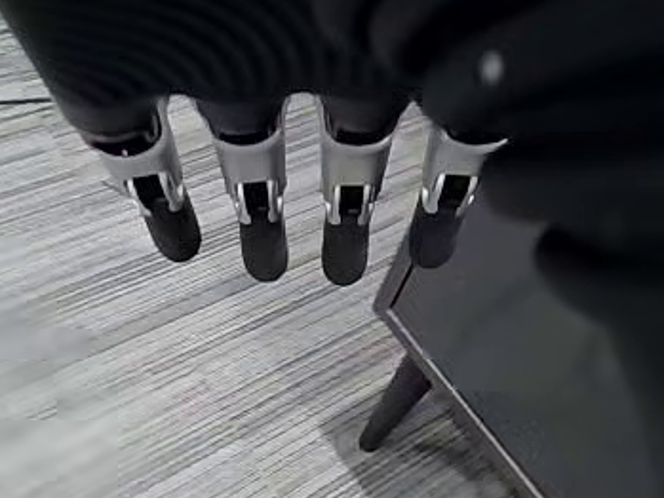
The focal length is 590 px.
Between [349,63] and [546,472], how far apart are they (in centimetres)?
39.9

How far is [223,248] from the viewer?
72.9 centimetres

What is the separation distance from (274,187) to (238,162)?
0.01 metres

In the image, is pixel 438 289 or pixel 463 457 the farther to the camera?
pixel 463 457

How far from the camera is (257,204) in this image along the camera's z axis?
15.6 cm

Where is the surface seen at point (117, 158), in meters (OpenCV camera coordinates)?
(-0.042, -0.017, 0.119)

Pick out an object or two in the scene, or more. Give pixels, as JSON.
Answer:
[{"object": "dark cabinet", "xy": [531, 384]}]

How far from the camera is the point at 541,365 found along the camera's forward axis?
1.206 feet

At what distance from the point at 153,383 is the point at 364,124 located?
0.54 meters

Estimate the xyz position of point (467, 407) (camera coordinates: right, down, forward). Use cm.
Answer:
(11.0, 12.8, 46.7)

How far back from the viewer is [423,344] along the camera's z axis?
0.49m

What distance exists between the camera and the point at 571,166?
69 mm

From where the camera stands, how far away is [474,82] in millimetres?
68

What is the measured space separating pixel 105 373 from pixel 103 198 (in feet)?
0.81

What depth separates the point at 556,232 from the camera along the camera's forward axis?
0.08 meters

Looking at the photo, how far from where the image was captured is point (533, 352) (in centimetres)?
36.9

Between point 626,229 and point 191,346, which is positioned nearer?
point 626,229

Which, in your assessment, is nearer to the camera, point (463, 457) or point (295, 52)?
point (295, 52)
